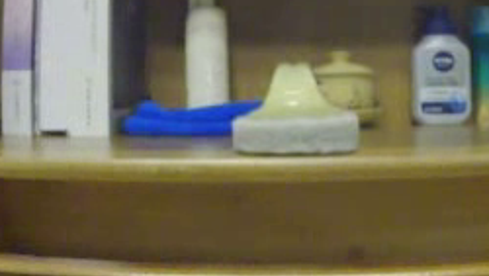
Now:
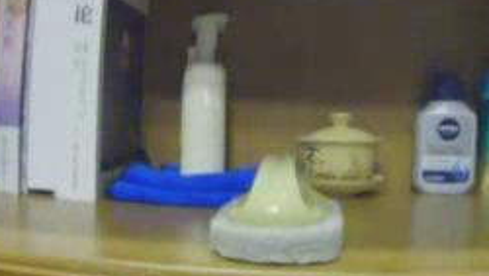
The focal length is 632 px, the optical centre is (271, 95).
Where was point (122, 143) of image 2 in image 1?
[130, 88]
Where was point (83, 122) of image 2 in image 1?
[94, 61]
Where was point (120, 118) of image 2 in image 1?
[127, 63]
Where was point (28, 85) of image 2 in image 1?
[38, 29]
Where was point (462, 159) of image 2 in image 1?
[458, 90]
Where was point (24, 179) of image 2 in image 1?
[37, 121]
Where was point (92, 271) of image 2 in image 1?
[122, 170]
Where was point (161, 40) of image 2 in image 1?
out of view
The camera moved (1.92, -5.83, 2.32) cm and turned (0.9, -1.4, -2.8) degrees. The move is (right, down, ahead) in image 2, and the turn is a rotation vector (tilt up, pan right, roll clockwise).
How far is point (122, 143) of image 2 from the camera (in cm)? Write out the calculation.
Same point in image 1: (130, 88)
Lens distortion: too large to triangulate
Estimated depth ≈ 58.3 cm
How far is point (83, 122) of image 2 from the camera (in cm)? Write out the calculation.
Same point in image 1: (94, 61)
Lens distortion: too large to triangulate
Estimated depth ≈ 50.3 cm
